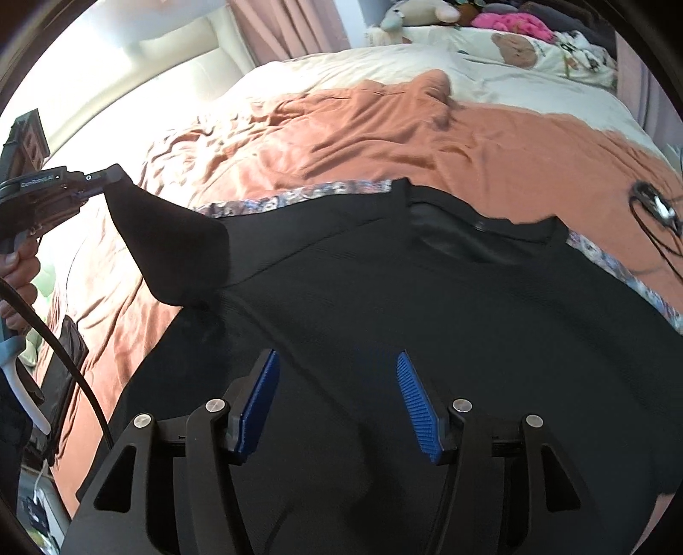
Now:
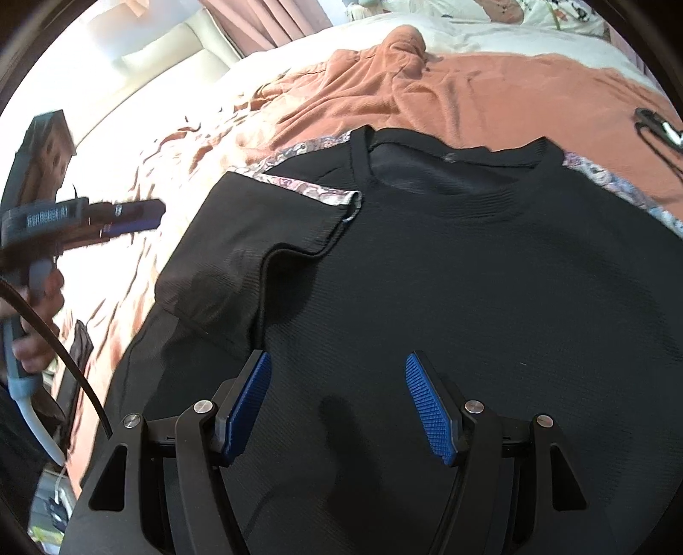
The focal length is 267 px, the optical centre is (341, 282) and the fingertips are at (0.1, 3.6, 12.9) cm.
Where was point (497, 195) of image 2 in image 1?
[516, 266]
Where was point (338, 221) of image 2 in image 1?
[372, 266]
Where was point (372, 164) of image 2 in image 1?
[412, 220]
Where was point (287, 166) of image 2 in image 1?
[325, 203]
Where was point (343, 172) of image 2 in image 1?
[385, 224]
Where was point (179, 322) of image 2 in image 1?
[195, 333]
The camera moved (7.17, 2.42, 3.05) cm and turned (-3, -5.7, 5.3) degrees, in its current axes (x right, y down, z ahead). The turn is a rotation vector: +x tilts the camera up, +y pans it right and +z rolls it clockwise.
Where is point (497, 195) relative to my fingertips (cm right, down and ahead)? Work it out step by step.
In image 1: (516, 266)
Lens distortion: too large to triangulate
Depth ≈ 18.1 cm
Right of the camera ≈ 12.7 cm
Down from the camera ≈ -7.1 cm
Offset = (right, down, depth) - fingertips = (12.7, -7.1, 18.1) - (0.1, 3.6, 12.9) = (12.6, -10.7, 5.2) cm
Between the fingers? no
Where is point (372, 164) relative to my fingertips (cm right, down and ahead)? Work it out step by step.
In image 1: (412, 220)
Lens distortion: small
Corrected for the turn = (412, 220) rotated by (3, 5.7, -5.3) degrees = (435, 195)
Parallax in x = 435 - 372 = 63 px
Pixels from centre = 435 - 341 = 94 px
Depth = (focal length * move right - pixels from centre * move ahead) / parallax = (267 * 7.17 - 94 * 3.05) / 63 = (1914.39 - 286.7) / 63 = 1627.69 / 63 = 25.8 cm
Right of the camera ≈ 3.2 cm
Down from the camera ≈ -12.4 cm
Offset = (right, down, depth) - fingertips = (3.2, -12.4, 25.8) - (0.1, 3.6, 12.9) = (3.1, -16.0, 12.9) cm
Between the fingers? no
